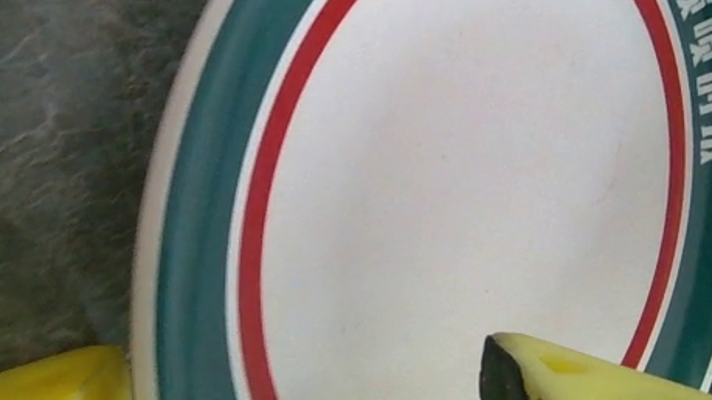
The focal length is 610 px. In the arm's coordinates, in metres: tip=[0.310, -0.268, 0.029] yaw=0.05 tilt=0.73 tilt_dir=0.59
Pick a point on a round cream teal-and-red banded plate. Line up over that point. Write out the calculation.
Round cream teal-and-red banded plate: at (458, 121)
Spot straight below the gripper: (281, 349)
Error right in the image ≈ 0.044 m
Error up in the image ≈ 0.035 m
Image right, in the arm's axes = (cos(yaw), sin(yaw)) = (cos(0.05), sin(0.05)) = (0.999, 0.050)
Image up, in the arm's axes = (-sin(yaw), cos(yaw)) = (-0.050, 0.999)
Move = error right × image right + error up × image up = 0.044 × (0.999, 0.050) + 0.035 × (-0.050, 0.999) = (0.042, 0.037) m
Target = tip + move = (0.310, -0.268) + (0.042, 0.037) = (0.352, -0.231) m
Length of the move = √(0.042² + 0.037²) = 0.056 m
Lined up already (within 0.02 m)? 0.056 ≥ 0.02, so no
